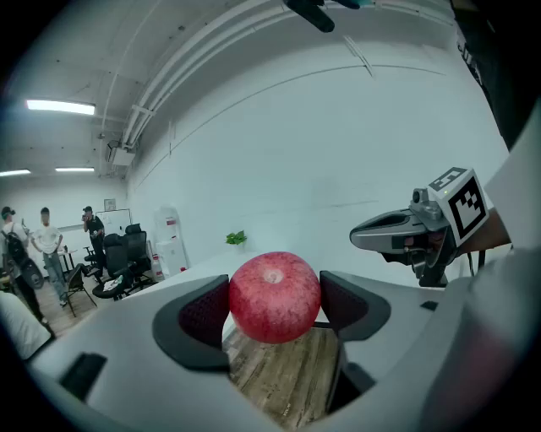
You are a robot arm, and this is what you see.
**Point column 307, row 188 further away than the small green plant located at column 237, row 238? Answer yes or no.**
no

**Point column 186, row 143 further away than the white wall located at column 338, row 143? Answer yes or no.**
yes

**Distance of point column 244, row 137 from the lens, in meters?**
Roughly 1.012 meters.

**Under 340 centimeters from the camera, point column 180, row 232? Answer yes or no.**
yes

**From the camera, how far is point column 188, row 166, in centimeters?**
Roughly 136.8 centimeters.

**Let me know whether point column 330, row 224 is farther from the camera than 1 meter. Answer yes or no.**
no

